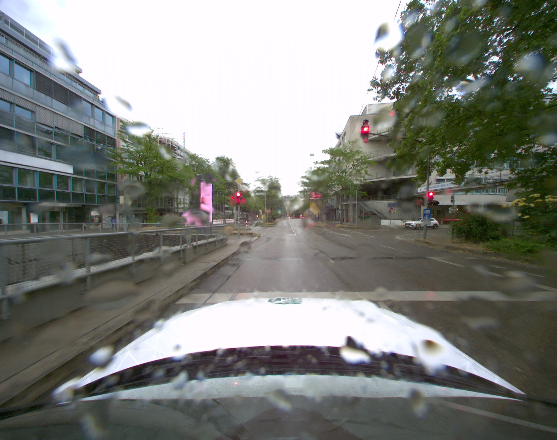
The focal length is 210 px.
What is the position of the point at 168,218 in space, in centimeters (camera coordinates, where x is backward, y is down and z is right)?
(-3240, -1, -1776)

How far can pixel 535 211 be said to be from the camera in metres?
7.38

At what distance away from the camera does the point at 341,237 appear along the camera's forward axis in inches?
677

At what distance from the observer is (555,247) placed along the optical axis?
22.4 feet

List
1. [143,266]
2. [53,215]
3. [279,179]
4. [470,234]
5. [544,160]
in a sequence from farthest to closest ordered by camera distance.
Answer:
1. [279,179]
2. [53,215]
3. [544,160]
4. [470,234]
5. [143,266]

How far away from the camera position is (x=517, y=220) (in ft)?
26.5

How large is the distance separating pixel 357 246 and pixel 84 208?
31026 mm

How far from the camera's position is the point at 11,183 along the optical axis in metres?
19.8

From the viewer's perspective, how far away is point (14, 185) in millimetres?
19908

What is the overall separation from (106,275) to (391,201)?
1703 inches

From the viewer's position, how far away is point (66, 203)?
73.9 feet

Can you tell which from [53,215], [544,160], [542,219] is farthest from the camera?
[53,215]

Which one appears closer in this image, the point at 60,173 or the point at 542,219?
the point at 542,219

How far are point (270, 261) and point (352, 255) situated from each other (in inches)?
135

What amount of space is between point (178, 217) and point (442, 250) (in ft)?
118

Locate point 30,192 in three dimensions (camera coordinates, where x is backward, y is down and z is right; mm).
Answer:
(-19301, -2426, -23308)

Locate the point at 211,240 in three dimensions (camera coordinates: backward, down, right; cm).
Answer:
(-887, 91, -299)

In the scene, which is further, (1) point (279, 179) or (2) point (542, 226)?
(1) point (279, 179)

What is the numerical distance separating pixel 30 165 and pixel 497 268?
32687 millimetres

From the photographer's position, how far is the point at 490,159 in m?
14.6

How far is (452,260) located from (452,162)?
1255 cm

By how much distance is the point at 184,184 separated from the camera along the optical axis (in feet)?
115

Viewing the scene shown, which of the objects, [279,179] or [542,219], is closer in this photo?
[542,219]
